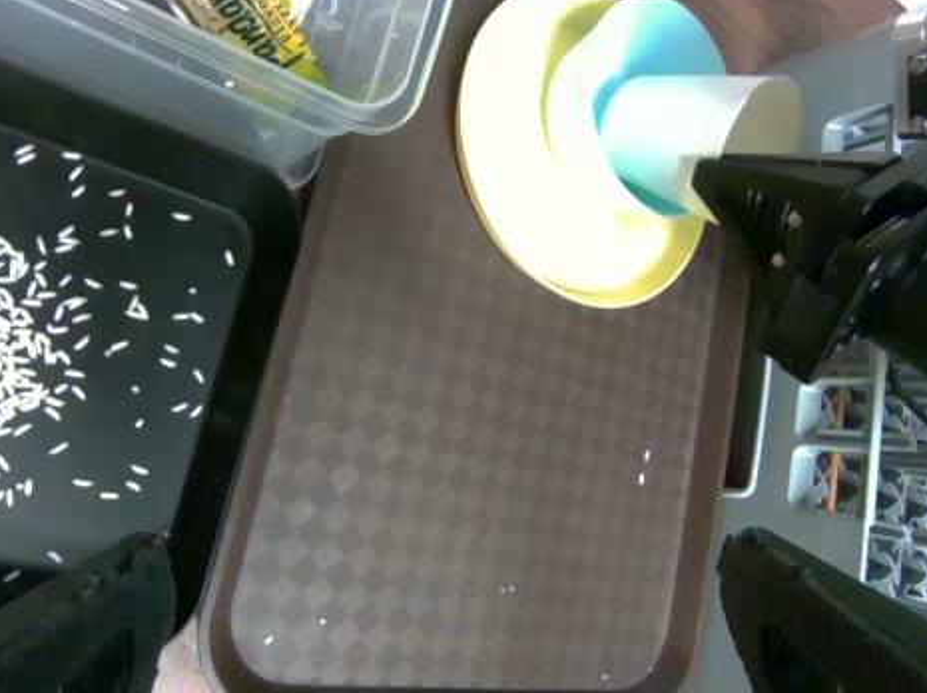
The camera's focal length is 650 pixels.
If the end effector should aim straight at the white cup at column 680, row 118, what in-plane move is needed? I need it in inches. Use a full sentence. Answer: The planar move that aligns the end effector with the white cup at column 680, row 118 is 4.4 inches to the right and 1.2 inches up.
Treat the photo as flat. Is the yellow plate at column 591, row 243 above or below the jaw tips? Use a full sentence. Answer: The yellow plate at column 591, row 243 appears above the jaw tips in the photo.
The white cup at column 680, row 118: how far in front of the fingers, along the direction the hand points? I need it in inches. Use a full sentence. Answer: Depth-wise, along the approach, the white cup at column 680, row 118 lies in front of the fingers by 9.8 inches.
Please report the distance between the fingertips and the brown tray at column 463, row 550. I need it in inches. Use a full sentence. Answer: The distance separating the brown tray at column 463, row 550 from the fingertips is 9.8 inches.
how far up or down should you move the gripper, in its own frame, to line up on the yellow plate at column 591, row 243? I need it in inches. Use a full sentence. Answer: The TCP, moving up or down in the gripper's frame to center on the yellow plate at column 591, row 243, needs to go 1.8 inches down.
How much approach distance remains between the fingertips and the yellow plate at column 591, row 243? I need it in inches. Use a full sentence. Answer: Projected onto the approach axis, the distance from the fingertips to the yellow plate at column 591, row 243 comes to 11.6 inches.
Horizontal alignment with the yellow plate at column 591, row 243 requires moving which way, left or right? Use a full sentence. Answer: Measured against the claw, the yellow plate at column 591, row 243 lies right.
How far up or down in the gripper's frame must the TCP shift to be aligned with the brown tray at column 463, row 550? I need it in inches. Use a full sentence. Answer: For the arm to point straight at the brown tray at column 463, row 550, its up/down shift in the end effector's frame is 6.8 inches down.
